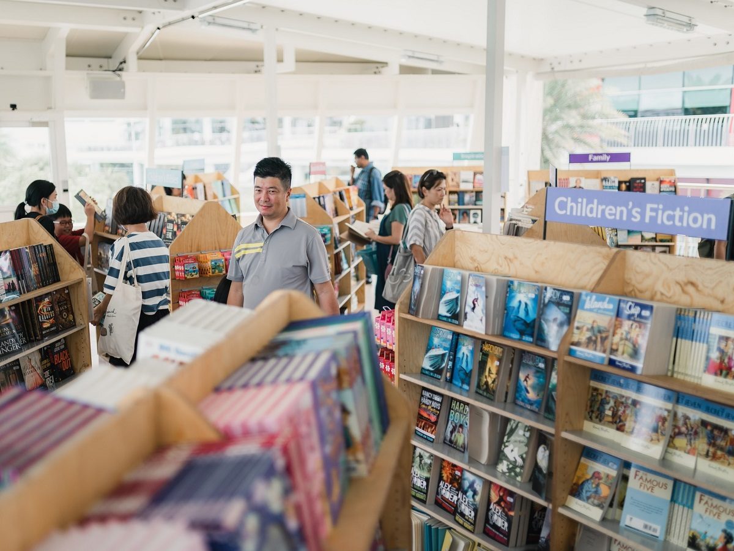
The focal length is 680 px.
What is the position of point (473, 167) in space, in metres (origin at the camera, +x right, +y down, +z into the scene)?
(1.86, -1.88, 11.78)

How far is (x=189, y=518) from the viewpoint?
976 mm

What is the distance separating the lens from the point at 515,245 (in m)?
3.40

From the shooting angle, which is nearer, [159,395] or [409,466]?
[159,395]

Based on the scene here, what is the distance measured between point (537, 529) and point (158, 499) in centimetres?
252

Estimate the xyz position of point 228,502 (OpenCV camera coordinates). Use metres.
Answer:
(-0.20, 0.33, 0.98)

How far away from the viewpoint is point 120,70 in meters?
12.4

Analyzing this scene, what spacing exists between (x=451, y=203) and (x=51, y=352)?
8124 mm

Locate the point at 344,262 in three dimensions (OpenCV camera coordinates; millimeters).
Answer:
(-245, -134, 7227)

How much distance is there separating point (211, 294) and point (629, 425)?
3.24m

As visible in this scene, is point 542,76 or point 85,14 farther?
point 542,76

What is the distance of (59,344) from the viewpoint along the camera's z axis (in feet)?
15.2

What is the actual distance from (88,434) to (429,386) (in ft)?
7.95

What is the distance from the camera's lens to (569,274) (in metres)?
3.18

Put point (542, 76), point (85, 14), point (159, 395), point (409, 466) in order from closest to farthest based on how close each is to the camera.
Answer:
point (159, 395), point (409, 466), point (85, 14), point (542, 76)

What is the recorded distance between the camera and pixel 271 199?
11.1ft

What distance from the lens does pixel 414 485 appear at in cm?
353

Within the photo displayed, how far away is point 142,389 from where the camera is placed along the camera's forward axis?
1248 millimetres

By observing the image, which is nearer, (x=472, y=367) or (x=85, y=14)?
(x=472, y=367)

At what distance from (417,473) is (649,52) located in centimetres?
1170

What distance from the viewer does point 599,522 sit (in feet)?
9.09

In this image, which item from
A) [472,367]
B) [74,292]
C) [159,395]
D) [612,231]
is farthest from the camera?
[612,231]

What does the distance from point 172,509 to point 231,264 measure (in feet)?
8.82
